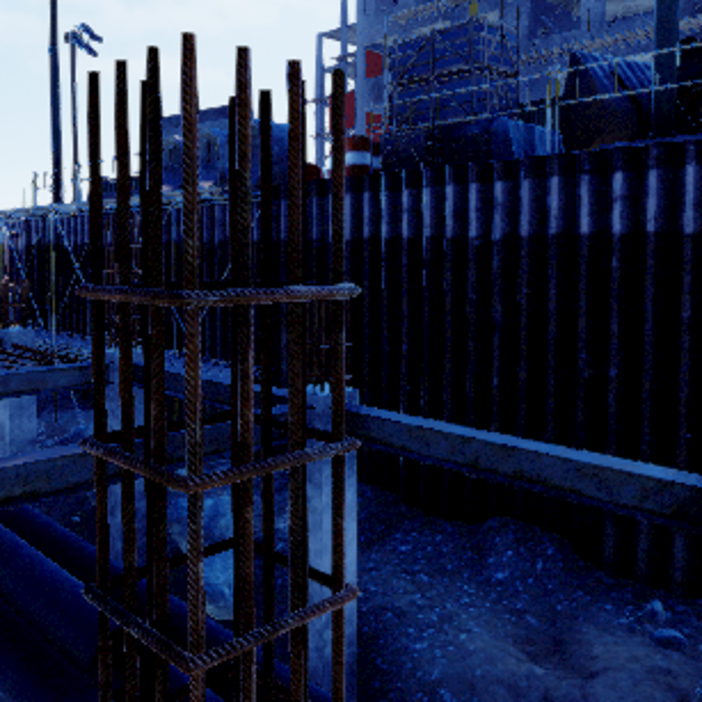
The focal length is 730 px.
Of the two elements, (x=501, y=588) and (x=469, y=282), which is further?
(x=469, y=282)

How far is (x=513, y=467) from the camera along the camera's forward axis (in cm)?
722

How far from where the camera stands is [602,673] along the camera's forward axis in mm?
8924

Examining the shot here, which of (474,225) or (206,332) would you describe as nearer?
(474,225)

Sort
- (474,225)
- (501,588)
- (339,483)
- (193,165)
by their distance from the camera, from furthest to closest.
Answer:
(474,225)
(501,588)
(339,483)
(193,165)

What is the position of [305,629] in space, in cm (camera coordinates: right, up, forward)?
(-13, -77, 210)

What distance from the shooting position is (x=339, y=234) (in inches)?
72.7

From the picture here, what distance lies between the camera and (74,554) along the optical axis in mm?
11246

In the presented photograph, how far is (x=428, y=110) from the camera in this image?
45.1ft

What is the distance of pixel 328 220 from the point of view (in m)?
14.9

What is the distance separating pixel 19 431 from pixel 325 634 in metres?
10.0

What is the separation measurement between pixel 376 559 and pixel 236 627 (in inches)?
419

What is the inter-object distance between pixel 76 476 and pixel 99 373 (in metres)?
5.49

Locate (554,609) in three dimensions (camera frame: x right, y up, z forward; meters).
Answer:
(2.86, -3.58, 10.64)

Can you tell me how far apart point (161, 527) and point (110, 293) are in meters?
0.56

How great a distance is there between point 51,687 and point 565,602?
6.79m

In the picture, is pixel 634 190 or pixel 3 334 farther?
pixel 3 334

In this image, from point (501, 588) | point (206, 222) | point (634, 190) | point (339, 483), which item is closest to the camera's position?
point (339, 483)

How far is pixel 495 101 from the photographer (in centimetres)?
1319

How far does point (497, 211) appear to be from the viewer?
467 inches

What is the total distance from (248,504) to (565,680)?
331 inches

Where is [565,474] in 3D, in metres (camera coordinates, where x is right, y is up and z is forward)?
(1.96, -1.10, 6.82)

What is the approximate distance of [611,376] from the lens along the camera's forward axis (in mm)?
10794
